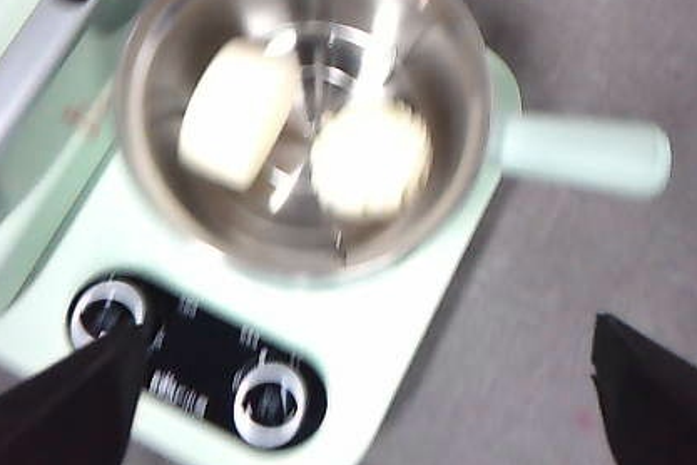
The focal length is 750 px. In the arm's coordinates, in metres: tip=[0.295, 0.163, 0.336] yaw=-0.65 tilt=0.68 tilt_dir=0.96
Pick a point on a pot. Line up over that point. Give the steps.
Pot: pixel (301, 99)
Going straight down, the gripper lands at: (380, 382)
Error right in the picture ≈ -0.036 m
Error up in the picture ≈ 0.121 m
Picture right, in the arm's axes = (cos(yaw), sin(yaw)) = (cos(-0.65), sin(-0.65)) = (0.796, -0.605)
Picture up, in the arm's axes = (-sin(yaw), cos(yaw)) = (0.605, 0.796)
Move = error right · picture right + error up · picture up = -0.036 · (0.796, -0.605) + 0.121 · (0.605, 0.796) = (0.045, 0.118) m
Target = tip + move = (0.295, 0.163) + (0.045, 0.118) = (0.340, 0.281) m
Length of the move = √(0.045² + 0.118²) = 0.126 m
Already lined up (within 0.02 m)? 0.126 ≥ 0.02, so no
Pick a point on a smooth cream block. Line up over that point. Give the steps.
Smooth cream block: pixel (233, 111)
Going straight down, the gripper lands at: (380, 382)
Error right in the picture ≈ -0.062 m
Error up in the picture ≈ 0.106 m
Picture right, in the arm's axes = (cos(yaw), sin(yaw)) = (cos(-0.65), sin(-0.65)) = (0.796, -0.605)
Picture up, in the arm's axes = (-sin(yaw), cos(yaw)) = (0.605, 0.796)
Move = error right · picture right + error up · picture up = -0.062 · (0.796, -0.605) + 0.106 · (0.605, 0.796) = (0.015, 0.122) m
Target = tip + move = (0.295, 0.163) + (0.015, 0.122) = (0.310, 0.285) m
Length of the move = √(0.015² + 0.122²) = 0.123 m
Already lined up (within 0.02 m)? 0.123 ≥ 0.02, so no
